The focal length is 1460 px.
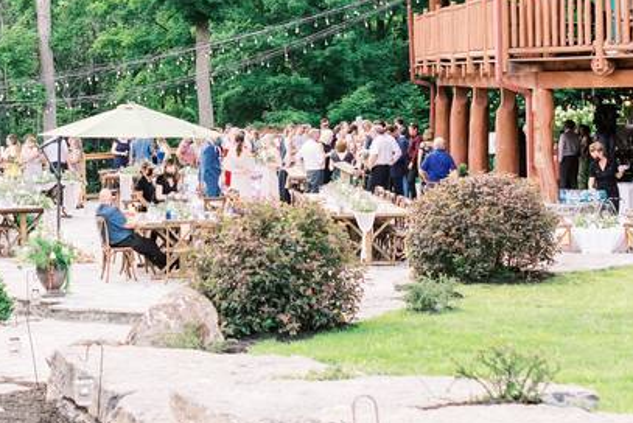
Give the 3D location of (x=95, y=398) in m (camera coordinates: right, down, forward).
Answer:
(-1.37, 1.16, 9.13)

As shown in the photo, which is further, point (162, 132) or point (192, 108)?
point (192, 108)

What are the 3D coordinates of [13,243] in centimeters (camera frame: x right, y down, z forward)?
(-438, 47, 2102)

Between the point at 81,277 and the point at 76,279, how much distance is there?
0.21m

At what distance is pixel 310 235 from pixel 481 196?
131 inches

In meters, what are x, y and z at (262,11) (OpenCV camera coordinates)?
(-1.58, -5.82, 42.47)

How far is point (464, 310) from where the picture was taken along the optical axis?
43.1ft

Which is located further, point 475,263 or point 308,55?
point 308,55

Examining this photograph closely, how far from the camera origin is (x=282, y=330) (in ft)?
40.0

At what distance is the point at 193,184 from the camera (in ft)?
83.1

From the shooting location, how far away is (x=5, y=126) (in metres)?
47.1

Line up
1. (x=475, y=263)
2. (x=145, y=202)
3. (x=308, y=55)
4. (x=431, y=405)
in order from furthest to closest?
(x=308, y=55) > (x=145, y=202) > (x=475, y=263) > (x=431, y=405)

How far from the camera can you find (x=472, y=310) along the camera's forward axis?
13107 mm

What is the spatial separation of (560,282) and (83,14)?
36370 millimetres

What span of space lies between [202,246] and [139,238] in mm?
5314

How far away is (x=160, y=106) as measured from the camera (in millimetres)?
46090

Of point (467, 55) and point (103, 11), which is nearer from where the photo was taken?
point (467, 55)

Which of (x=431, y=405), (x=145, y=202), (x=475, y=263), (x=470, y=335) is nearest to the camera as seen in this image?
(x=431, y=405)

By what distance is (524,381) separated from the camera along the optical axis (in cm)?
769

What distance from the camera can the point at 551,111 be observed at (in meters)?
20.5

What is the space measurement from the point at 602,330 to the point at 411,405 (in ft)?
15.1

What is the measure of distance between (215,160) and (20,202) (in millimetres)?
3281

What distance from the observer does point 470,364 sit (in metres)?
9.71
